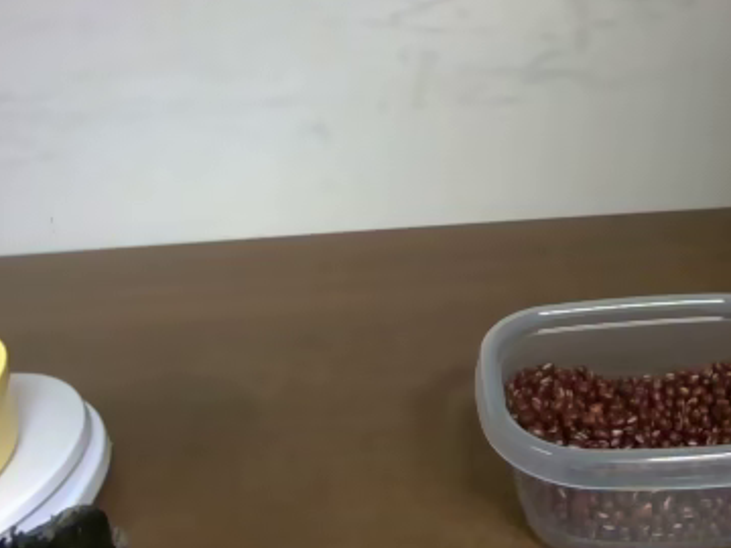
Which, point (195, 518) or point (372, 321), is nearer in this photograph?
point (195, 518)

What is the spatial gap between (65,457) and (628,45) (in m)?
0.505

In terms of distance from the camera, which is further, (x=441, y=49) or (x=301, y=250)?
(x=301, y=250)

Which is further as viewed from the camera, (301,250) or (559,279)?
(301,250)

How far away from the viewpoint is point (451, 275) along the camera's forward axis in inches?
20.97

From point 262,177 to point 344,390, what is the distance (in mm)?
274

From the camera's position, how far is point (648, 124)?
56.6cm

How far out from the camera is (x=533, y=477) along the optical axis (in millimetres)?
256

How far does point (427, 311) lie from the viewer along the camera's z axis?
487mm

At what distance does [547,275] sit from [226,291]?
10.28 inches

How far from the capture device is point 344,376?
0.425 meters

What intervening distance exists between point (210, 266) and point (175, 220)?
0.075 meters

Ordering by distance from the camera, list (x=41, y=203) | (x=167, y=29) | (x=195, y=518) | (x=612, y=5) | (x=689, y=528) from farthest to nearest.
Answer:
(x=41, y=203)
(x=167, y=29)
(x=612, y=5)
(x=195, y=518)
(x=689, y=528)

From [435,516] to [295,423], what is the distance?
11.2cm

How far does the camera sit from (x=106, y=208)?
0.646 meters

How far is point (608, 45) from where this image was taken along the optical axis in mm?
540

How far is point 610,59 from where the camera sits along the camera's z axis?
54.5 centimetres

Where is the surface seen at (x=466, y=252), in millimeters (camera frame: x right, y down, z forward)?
(88, -18, 568)

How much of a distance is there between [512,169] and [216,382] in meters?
0.325

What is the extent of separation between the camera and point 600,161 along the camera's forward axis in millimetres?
584

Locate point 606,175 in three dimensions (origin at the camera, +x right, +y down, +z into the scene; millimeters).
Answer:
(221, -91, 589)

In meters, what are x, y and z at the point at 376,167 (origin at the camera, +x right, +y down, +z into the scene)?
(0.012, -0.096, 0.606)

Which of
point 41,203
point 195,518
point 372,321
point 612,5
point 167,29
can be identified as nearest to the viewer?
point 195,518
